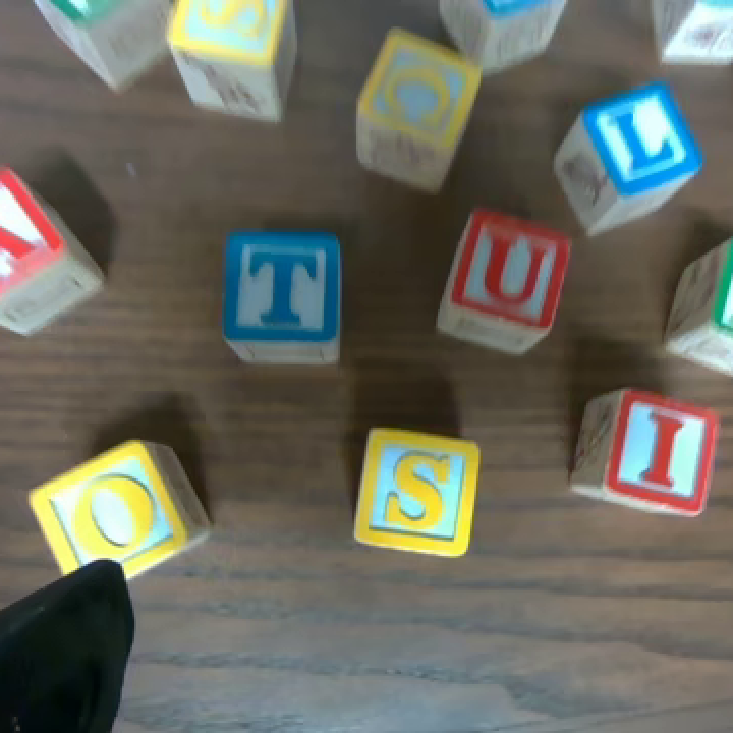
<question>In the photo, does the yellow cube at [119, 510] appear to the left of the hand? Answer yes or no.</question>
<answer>yes</answer>
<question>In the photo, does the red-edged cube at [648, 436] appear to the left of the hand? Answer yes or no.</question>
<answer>no</answer>
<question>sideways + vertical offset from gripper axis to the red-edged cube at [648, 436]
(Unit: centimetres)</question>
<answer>right by 5.9 cm / down by 2.6 cm</answer>
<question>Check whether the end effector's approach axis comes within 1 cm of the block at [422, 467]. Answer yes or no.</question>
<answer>no</answer>
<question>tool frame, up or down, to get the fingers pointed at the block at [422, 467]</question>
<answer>down</answer>
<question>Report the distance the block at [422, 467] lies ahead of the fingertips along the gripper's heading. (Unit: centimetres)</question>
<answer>7.5 cm</answer>
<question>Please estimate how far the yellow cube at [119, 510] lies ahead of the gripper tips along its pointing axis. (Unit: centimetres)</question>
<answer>6.0 cm</answer>
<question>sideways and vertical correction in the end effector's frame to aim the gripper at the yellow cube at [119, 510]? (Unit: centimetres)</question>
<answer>left by 7.8 cm / down by 3.2 cm</answer>
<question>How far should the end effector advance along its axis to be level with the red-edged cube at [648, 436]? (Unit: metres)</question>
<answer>0.087 m</answer>
